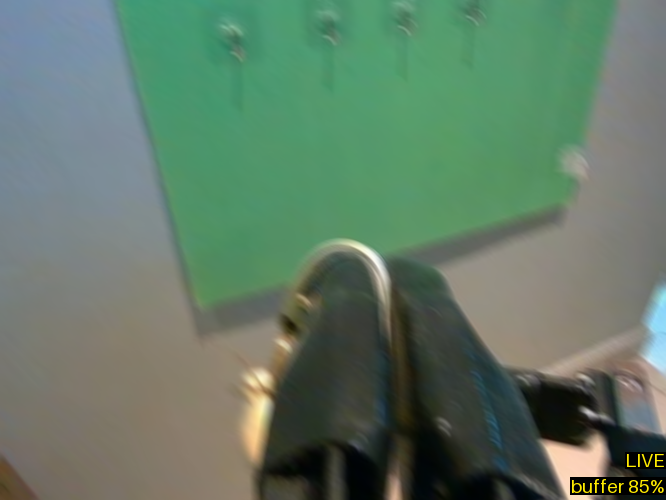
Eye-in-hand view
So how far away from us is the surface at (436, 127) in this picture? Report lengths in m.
0.565 m
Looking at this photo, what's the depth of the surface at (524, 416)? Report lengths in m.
0.062 m
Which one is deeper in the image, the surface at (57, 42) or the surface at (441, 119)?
the surface at (441, 119)
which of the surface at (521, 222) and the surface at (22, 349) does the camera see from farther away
the surface at (521, 222)
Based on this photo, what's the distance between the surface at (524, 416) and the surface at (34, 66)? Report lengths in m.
0.465 m
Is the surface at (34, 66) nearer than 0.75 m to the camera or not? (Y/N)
Y
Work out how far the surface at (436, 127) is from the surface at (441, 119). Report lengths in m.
0.012 m
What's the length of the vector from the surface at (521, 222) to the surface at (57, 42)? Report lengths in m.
0.640 m
